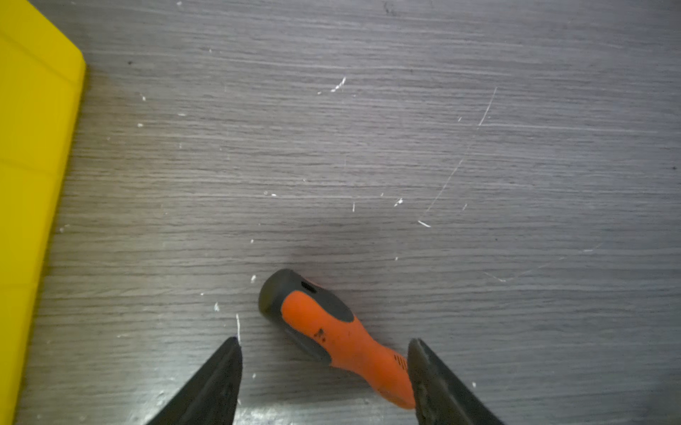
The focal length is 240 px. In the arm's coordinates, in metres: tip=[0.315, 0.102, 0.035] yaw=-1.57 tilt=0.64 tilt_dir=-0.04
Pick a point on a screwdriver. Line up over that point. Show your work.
Screwdriver: at (317, 321)
Where the gripper would land: (327, 347)
Error right in the image ~ -0.004 m
Error up in the image ~ 0.011 m
Image right, in the arm's axes = (cos(yaw), sin(yaw)) = (cos(-1.57), sin(-1.57)) = (0.001, -1.000)
Image up, in the arm's axes = (-sin(yaw), cos(yaw)) = (1.000, 0.001)
Move = error right * image right + error up * image up = -0.004 * (0.001, -1.000) + 0.011 * (1.000, 0.001) = (0.011, 0.004) m
Goal = tip + move = (0.315, 0.102) + (0.011, 0.004) = (0.326, 0.106) m
Length of the move = sqrt(0.011**2 + 0.004**2) = 0.012 m
Lined up already (within 0.02 m)? 0.012 < 0.02, so yes
